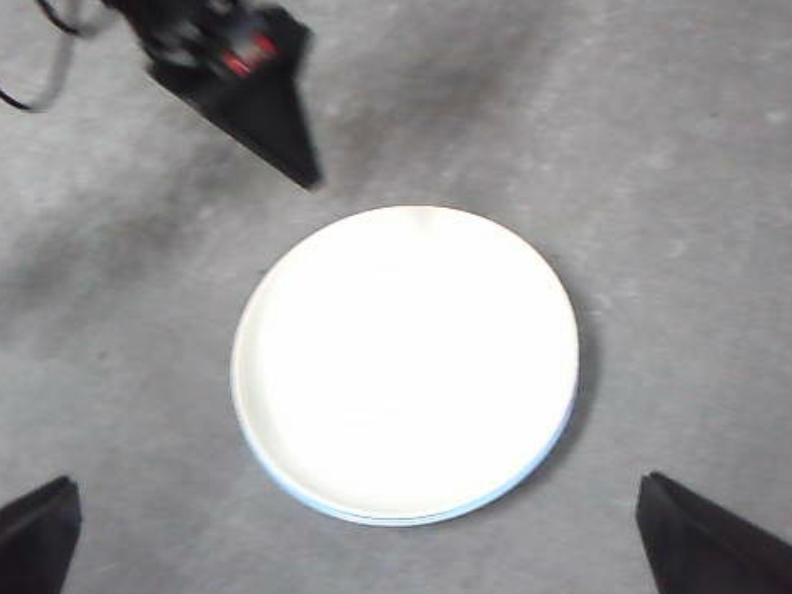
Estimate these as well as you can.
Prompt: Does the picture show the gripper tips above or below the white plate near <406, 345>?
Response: below

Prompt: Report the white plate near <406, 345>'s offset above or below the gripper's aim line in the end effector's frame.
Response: 11.7 cm down

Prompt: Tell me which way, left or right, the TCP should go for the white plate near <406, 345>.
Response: right

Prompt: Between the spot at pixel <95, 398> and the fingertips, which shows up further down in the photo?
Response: the fingertips

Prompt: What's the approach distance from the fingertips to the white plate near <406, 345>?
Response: 33.4 cm

